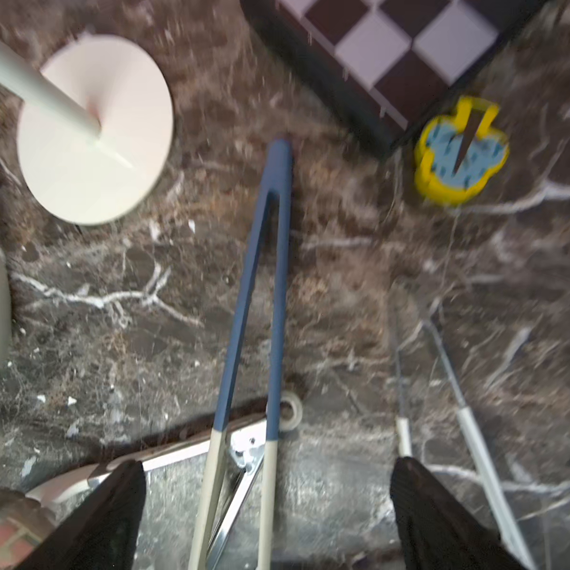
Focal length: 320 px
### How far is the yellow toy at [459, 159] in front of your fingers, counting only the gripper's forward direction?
146 mm.

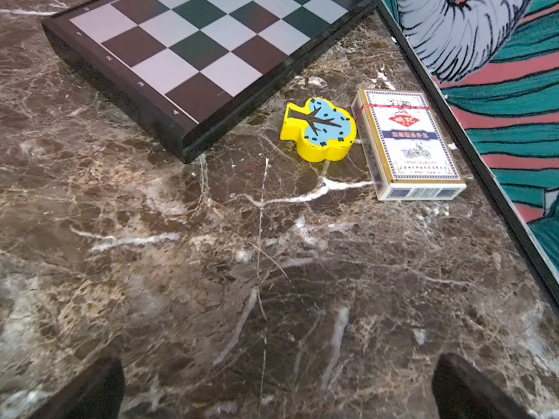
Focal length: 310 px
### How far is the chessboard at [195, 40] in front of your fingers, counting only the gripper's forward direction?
195 mm.

